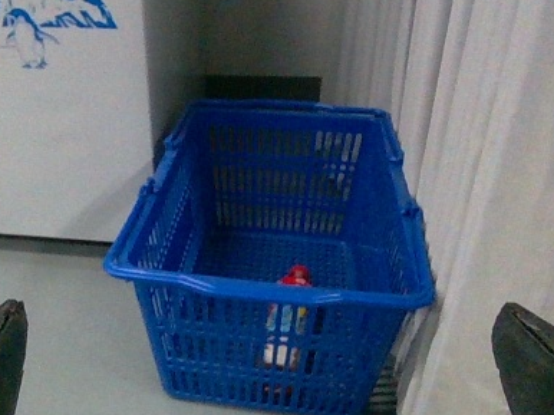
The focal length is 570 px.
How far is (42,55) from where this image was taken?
28.23 inches

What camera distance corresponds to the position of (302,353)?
659 millimetres

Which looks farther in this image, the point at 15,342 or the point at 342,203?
the point at 342,203

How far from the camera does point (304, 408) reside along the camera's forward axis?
710 mm

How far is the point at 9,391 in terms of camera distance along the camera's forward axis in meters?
0.087

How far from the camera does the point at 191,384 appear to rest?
2.309ft

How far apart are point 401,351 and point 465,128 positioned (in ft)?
1.003

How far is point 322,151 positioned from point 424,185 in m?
0.315

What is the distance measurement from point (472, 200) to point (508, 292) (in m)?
0.087

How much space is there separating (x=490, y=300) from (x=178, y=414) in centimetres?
40.1

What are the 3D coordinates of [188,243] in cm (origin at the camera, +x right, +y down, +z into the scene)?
(-13.1, 5.3, 83.7)

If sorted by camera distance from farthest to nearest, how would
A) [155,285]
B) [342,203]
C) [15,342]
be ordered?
[342,203], [155,285], [15,342]

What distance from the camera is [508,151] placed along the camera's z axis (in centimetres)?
43.1

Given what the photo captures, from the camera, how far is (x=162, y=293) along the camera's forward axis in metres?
0.627

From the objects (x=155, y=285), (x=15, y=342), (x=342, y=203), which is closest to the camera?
(x=15, y=342)

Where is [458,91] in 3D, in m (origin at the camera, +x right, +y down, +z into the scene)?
(0.153, -0.100, 0.506)

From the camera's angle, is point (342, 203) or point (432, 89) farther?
point (342, 203)

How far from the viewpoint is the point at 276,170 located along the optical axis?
943 millimetres

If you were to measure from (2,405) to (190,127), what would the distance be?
2.548 ft

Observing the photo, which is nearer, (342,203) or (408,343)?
(408,343)

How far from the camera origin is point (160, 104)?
2.689ft

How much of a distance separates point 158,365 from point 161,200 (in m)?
0.203

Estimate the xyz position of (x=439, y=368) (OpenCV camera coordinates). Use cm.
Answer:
(15.1, 15.0, 55.8)
